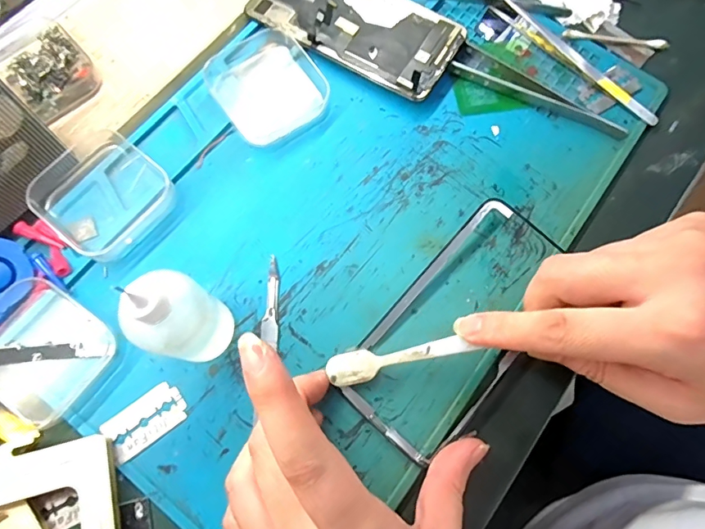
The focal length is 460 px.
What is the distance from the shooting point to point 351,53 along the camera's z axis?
292 mm

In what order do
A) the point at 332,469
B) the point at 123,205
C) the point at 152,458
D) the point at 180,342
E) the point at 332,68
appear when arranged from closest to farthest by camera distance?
1. the point at 332,469
2. the point at 180,342
3. the point at 152,458
4. the point at 123,205
5. the point at 332,68

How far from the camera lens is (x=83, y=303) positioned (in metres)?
0.245

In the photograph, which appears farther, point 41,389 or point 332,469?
point 41,389

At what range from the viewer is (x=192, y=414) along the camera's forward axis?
0.235 metres

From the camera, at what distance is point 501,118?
11.42 inches

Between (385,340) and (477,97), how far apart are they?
0.169 meters

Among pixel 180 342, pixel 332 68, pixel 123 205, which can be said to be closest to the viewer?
pixel 180 342

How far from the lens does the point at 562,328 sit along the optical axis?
0.620 ft

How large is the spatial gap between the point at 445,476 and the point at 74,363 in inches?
7.68

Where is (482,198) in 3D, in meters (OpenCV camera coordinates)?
(0.078, -0.040, 0.274)

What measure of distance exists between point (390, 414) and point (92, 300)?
0.170m

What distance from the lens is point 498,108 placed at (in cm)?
29.3

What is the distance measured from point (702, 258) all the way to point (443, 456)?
0.138 meters

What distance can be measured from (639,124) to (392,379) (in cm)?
22.5

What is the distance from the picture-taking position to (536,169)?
281 mm

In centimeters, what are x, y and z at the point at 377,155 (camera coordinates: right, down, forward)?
(1.6, -6.7, 28.2)

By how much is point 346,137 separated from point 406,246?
0.260 feet

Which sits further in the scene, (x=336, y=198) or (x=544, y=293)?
(x=336, y=198)

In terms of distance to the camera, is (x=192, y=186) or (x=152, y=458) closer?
(x=152, y=458)

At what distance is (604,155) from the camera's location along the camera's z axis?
0.285 meters

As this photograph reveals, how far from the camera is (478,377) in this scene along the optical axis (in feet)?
0.794

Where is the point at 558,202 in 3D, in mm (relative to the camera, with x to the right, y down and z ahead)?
(124, -37, 274)
